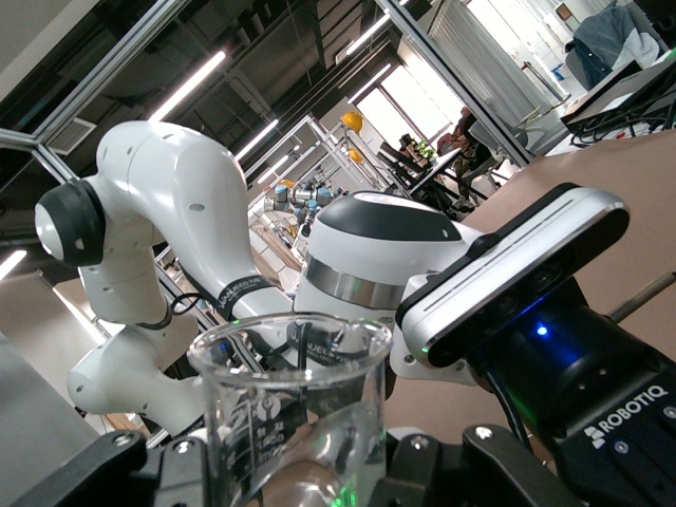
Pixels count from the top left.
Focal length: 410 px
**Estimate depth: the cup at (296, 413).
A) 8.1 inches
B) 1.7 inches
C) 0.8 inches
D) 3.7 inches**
D)

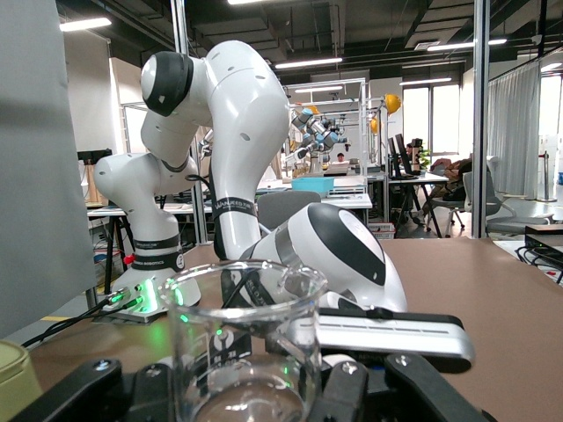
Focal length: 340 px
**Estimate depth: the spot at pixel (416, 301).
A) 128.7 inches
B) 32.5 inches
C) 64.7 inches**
B)

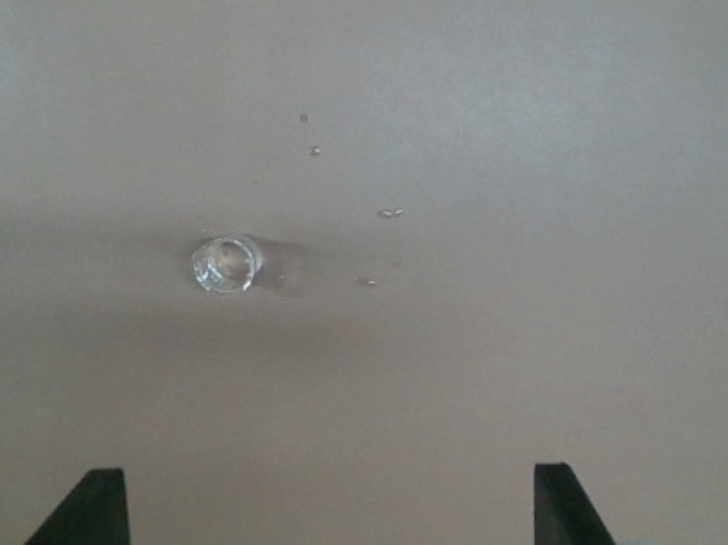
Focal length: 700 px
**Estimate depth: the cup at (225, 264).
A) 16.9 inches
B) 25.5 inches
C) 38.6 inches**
B)

